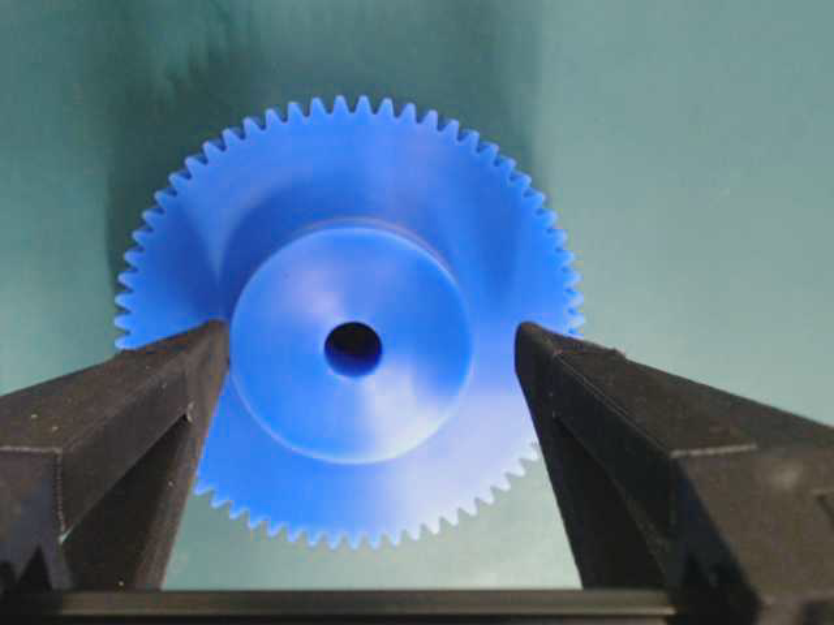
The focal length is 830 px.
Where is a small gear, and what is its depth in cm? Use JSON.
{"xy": [353, 344], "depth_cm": 18.2}
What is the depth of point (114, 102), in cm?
18.2
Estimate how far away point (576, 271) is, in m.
0.193
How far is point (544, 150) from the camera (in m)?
0.188
